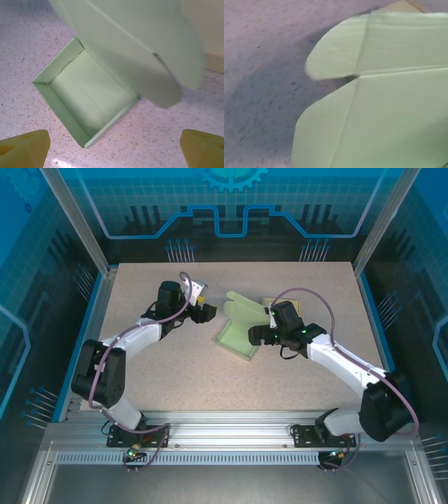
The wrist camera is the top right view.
What's the distance from my viewpoint to the box located at [413, 127]? 22.4 cm
What's the distance from my viewpoint to the spot at [309, 3]? 42.7 cm
What's the distance from my viewpoint to the spot at [434, 162]? 29.1 cm
What's the distance from my viewpoint to the spot at [371, 77]? 16.8 cm
What's the distance from my viewpoint to the spot at [375, 115]? 19.5 cm
What's the distance from my viewpoint to the spot at [319, 103]? 16.5 cm
the spot at [387, 72] further than 30 cm from cam
(yes/no) no
